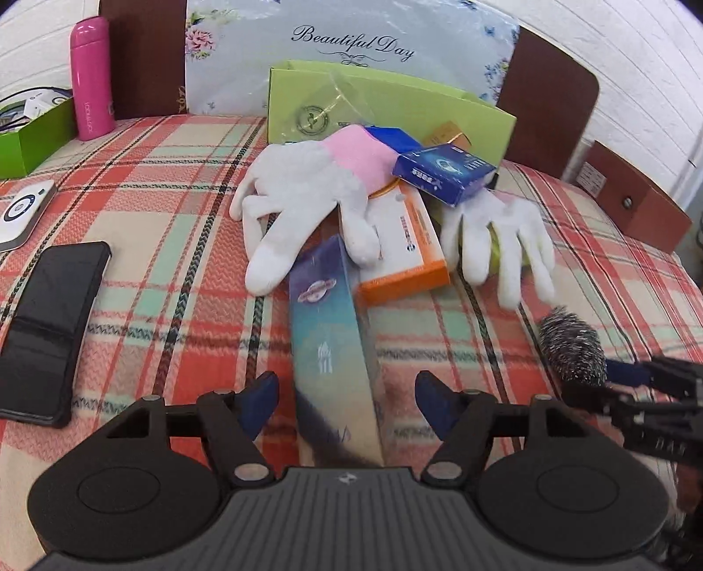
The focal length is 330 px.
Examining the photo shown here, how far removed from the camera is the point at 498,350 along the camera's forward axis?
21.0 centimetres

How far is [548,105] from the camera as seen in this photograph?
41.4cm

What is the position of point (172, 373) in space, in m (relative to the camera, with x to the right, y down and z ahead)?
(-0.095, 0.042, 0.157)

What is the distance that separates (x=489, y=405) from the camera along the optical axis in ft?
0.287

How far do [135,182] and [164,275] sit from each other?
0.470ft

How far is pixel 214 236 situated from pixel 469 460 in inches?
9.02

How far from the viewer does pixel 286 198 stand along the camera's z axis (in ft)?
0.698

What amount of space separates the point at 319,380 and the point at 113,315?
0.474 feet

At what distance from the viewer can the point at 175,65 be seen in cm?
34.1

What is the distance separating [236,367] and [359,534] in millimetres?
140

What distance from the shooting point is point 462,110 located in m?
0.297

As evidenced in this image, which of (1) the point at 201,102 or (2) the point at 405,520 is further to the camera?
(1) the point at 201,102

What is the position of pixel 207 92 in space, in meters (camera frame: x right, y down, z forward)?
(-0.210, -0.307, 0.387)

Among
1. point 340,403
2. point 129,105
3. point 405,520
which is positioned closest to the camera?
point 405,520

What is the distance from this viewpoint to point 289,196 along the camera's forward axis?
214 millimetres

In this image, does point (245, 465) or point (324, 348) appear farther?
point (324, 348)

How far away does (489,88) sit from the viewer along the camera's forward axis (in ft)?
1.319

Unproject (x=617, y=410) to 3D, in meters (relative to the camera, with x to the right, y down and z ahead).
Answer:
(0.157, 0.065, 0.132)

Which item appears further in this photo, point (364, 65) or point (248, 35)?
point (364, 65)

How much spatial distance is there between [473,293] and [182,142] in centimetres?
35.7

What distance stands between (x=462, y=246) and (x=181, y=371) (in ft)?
0.644

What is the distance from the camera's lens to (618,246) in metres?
0.394

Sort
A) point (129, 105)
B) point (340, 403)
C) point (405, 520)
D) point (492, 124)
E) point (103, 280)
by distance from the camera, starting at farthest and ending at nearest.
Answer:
1. point (129, 105)
2. point (492, 124)
3. point (103, 280)
4. point (340, 403)
5. point (405, 520)
